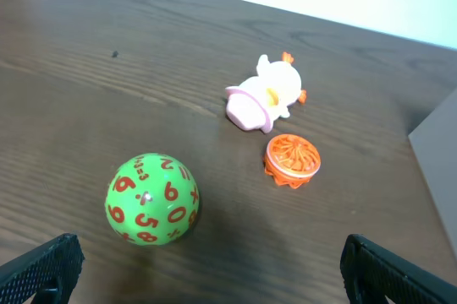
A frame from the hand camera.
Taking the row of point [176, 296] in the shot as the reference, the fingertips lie above it.
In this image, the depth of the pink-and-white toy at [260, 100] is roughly 274mm.
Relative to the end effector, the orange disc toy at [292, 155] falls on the right.
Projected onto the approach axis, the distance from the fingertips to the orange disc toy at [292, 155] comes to 158mm.
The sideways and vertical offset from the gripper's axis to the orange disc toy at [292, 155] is 80mm to the right and 43mm down.
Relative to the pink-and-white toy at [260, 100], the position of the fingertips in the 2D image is lower.
